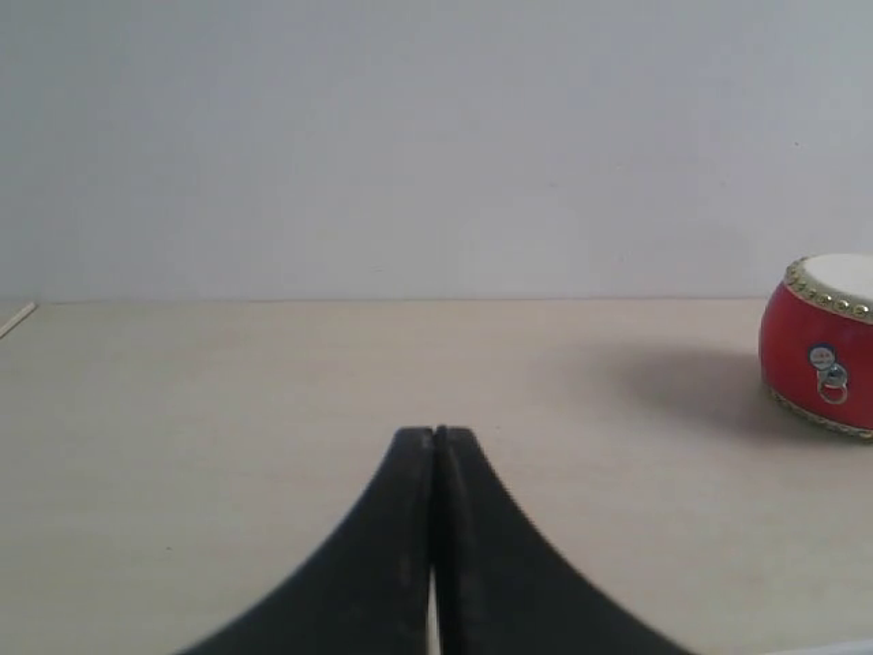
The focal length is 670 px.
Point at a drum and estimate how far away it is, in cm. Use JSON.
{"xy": [816, 324], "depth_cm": 47.5}
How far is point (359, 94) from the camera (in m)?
0.610
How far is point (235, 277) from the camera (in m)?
0.687
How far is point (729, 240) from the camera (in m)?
0.694
